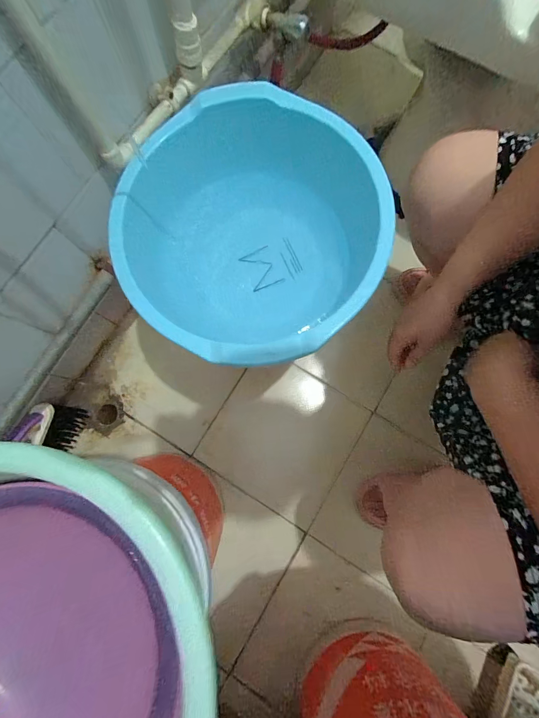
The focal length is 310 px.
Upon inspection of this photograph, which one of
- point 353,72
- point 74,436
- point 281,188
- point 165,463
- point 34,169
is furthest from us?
point 353,72

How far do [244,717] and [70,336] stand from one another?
752 mm

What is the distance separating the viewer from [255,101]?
398 millimetres

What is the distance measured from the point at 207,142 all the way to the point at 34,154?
0.22 meters

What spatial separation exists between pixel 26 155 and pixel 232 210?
10.59 inches

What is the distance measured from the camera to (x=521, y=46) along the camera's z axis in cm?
38.5

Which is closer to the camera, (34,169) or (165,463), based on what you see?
(34,169)

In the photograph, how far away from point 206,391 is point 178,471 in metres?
0.18

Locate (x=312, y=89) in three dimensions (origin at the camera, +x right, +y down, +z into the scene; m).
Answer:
(0.125, -0.789, 0.894)

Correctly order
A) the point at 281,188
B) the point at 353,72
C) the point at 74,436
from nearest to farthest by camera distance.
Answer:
the point at 281,188 → the point at 74,436 → the point at 353,72

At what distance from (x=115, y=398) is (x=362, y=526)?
0.62m

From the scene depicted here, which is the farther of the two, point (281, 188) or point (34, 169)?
point (281, 188)

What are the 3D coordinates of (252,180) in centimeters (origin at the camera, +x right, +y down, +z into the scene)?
(-2.7, -28.1, 48.1)

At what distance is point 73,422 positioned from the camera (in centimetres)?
68.5

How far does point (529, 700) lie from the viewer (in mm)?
553

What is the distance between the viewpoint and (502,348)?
0.36 metres

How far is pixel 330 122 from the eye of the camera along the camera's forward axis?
0.40 metres

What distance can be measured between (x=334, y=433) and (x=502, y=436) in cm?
41.0

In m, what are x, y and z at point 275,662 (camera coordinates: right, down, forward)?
(0.011, 0.580, 0.585)

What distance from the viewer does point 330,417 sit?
71.8 cm

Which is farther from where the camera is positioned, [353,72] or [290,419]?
[353,72]

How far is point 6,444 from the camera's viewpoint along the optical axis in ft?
0.81

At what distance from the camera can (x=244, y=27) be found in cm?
51.4
